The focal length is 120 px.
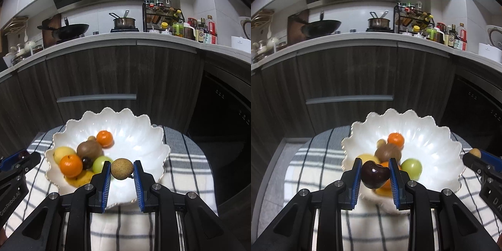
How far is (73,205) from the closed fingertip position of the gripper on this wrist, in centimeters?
7.9

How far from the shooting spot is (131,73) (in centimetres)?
65.5

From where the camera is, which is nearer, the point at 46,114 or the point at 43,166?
the point at 43,166

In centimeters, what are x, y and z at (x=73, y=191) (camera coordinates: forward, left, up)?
(20.0, 10.6, -13.4)

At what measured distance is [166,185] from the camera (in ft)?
0.771

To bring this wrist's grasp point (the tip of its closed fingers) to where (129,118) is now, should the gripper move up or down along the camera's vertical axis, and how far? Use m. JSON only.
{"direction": "up", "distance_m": 0.065}

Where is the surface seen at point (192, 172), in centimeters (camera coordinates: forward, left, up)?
(25.4, -17.3, -11.8)

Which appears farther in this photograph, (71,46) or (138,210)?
(71,46)

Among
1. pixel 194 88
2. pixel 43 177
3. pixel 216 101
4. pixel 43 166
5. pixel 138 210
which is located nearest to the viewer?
pixel 138 210

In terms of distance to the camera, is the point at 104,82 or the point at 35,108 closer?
the point at 104,82

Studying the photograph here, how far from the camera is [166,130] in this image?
15.14 inches

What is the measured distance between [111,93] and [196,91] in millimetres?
554

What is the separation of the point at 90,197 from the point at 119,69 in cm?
69.0

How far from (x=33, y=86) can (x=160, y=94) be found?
3.129ft

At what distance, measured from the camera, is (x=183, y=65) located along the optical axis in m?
0.582

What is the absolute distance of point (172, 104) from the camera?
2.462 feet

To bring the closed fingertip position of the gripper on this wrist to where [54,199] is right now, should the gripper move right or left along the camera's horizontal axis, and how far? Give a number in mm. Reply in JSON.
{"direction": "left", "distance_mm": 42}

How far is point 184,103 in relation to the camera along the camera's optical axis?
0.734 m

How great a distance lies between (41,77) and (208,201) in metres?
1.074

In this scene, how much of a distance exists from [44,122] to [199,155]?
1.163 meters

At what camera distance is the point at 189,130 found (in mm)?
795

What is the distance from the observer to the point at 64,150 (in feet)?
0.777

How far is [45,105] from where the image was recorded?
813 millimetres

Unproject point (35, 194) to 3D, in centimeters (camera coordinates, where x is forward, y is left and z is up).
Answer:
(20.1, 23.1, -17.2)

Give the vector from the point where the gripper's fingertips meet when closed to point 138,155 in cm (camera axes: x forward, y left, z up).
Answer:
(17.2, -3.7, -3.3)

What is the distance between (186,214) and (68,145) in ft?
1.048

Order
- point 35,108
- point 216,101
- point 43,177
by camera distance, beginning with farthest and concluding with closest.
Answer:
point 35,108, point 216,101, point 43,177
